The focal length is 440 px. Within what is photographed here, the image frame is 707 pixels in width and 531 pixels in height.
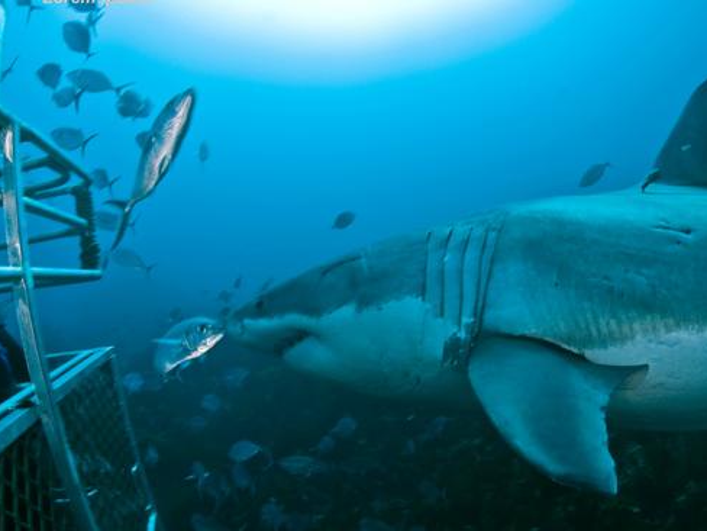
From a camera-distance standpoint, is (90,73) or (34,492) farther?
(90,73)

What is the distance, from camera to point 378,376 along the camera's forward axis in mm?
2511

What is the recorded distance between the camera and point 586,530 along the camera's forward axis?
10.2 ft

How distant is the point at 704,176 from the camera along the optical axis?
11.1 ft

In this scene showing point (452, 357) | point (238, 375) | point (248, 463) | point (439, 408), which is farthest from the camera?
point (238, 375)

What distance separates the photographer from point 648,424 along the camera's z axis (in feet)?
8.10

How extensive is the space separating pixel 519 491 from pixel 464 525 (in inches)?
21.1

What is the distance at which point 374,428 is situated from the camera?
19.9 feet

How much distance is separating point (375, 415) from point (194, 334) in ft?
9.64

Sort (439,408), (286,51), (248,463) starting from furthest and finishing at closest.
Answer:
(286,51) > (248,463) > (439,408)

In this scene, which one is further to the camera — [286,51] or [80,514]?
[286,51]

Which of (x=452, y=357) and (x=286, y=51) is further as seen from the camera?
(x=286, y=51)

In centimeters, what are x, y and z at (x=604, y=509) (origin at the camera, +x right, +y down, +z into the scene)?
(175, 171, 316)

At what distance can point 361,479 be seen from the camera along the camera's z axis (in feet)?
16.1

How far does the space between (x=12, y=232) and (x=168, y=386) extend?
11185mm

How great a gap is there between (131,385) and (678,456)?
8351 mm

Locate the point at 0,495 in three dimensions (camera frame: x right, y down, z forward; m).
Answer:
(-1.30, 0.85, 1.53)

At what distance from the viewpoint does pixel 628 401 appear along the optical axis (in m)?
2.24

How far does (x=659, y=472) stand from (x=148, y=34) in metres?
77.8

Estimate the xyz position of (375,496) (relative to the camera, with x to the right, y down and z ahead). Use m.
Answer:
(0.22, 2.39, 4.52)

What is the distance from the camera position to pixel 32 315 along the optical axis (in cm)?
169

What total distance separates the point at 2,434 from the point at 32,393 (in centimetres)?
39

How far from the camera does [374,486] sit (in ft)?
15.5
